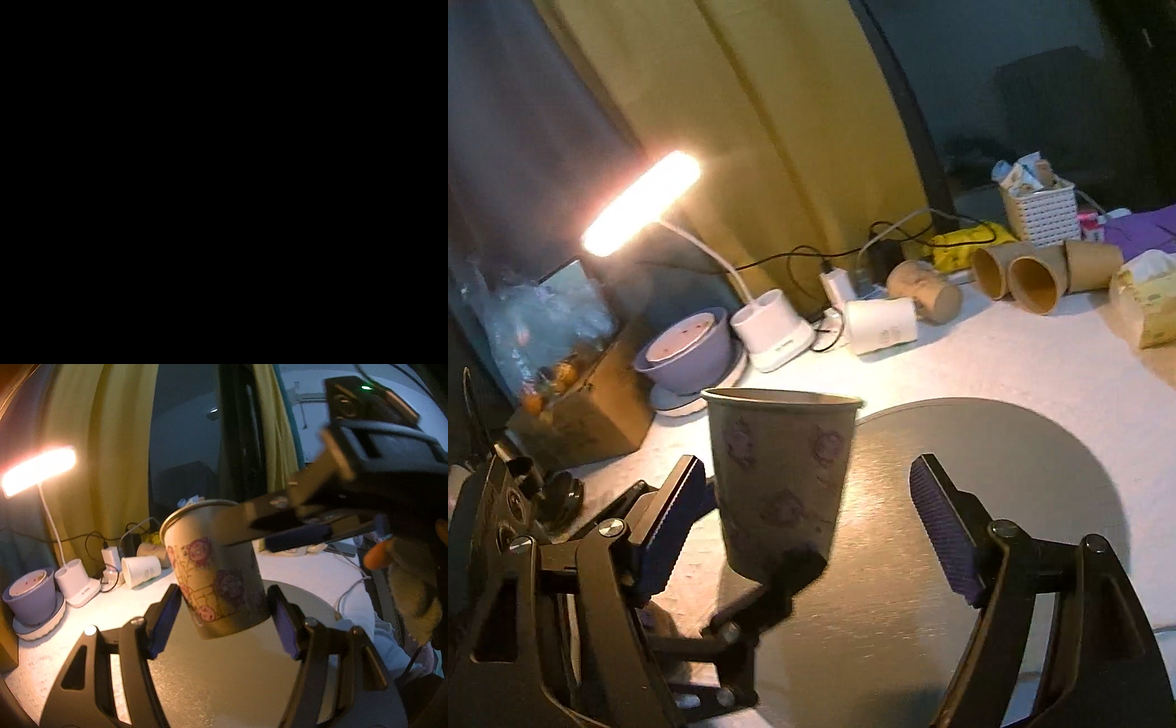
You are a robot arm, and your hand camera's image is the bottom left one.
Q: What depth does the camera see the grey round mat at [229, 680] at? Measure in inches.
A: Relative to the camera, the grey round mat at [229, 680] sits at a depth of 6.2 inches.
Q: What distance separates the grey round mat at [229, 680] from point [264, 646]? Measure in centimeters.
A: distance from the grey round mat at [229, 680] to point [264, 646] is roughly 6.8 centimeters
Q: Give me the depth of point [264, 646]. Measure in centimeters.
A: Point [264, 646] appears at a camera distance of 20.2 centimeters.
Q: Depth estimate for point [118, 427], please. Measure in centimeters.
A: The distance between the lens and point [118, 427] is 34.0 centimeters.
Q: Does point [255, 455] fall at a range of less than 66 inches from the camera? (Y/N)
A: Y
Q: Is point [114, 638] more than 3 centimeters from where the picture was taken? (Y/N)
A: Y
